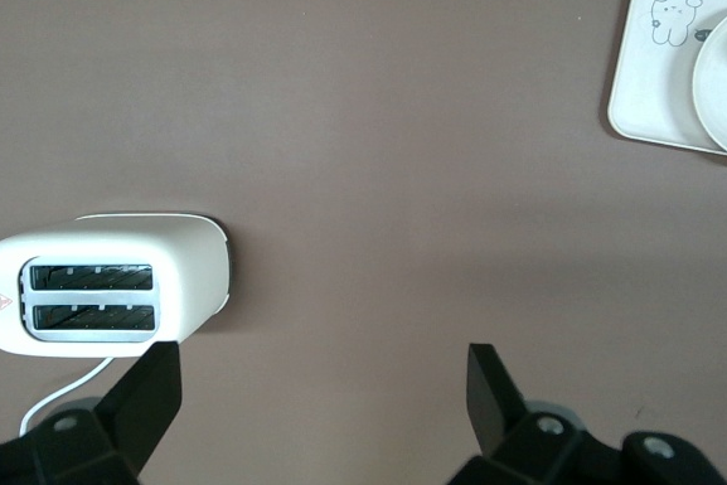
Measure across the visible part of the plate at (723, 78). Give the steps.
True size ≈ 15.5 cm
Opposite edges: (723, 20), (723, 148)
Apparent size = 148 − 20 = 128 px
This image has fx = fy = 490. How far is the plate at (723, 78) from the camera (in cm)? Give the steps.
Depth = focal length × true size / apparent size = 490 × 15.5 / 128 = 59.3 cm
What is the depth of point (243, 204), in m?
0.642
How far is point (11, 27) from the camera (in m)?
0.642
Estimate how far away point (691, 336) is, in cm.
62.4
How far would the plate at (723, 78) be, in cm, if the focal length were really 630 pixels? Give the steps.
Depth = focal length × true size / apparent size = 630 × 15.5 / 128 = 76.3 cm
